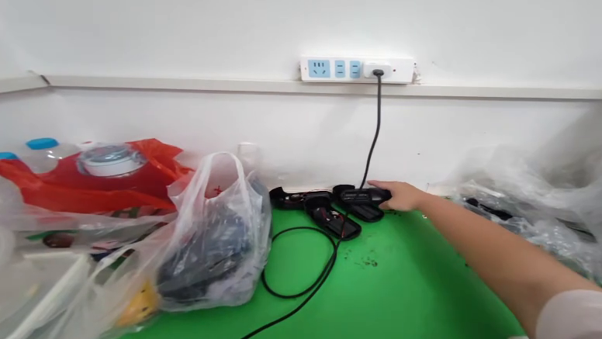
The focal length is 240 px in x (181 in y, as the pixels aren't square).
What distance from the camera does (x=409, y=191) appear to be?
0.438 meters

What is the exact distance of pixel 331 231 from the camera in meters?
0.480

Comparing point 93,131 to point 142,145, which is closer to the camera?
point 142,145

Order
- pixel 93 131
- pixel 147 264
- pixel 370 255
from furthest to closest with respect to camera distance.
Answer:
pixel 93 131 > pixel 370 255 > pixel 147 264

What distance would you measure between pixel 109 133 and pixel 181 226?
419 millimetres

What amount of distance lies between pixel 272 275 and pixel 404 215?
0.292 metres

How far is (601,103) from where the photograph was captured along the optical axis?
345 mm

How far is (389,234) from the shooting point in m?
0.467

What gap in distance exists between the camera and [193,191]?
390 millimetres

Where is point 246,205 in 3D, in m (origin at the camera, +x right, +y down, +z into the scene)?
(-0.081, 0.075, 0.435)

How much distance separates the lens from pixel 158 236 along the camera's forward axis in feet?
1.434

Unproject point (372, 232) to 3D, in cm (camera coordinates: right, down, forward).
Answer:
(14.6, 16.5, 48.0)

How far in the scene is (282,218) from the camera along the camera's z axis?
21.57 inches

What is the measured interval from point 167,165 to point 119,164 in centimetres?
7.0

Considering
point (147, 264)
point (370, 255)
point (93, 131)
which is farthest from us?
point (93, 131)

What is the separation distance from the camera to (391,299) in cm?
36.7

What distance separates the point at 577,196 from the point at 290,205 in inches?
22.08

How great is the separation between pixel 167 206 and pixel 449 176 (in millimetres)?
561

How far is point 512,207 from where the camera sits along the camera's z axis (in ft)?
1.440

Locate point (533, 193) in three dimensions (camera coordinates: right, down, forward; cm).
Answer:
(42.2, 6.1, 36.7)

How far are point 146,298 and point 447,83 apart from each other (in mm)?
612
